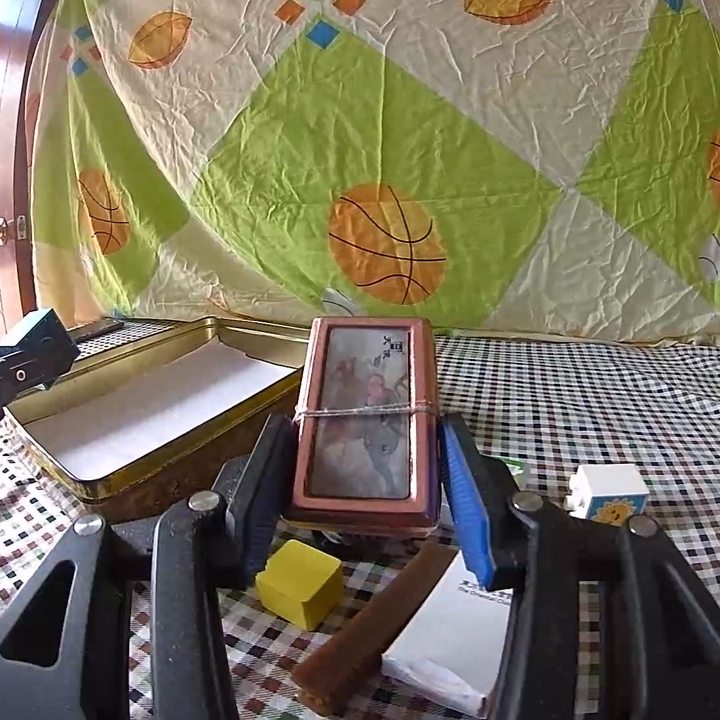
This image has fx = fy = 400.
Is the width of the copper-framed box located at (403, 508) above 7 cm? nope
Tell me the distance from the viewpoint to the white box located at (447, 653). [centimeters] Approximately 10.1 cm.
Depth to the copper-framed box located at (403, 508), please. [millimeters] 93 mm, roughly.
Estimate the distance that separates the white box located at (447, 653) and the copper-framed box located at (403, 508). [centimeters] Around 7.1 cm.
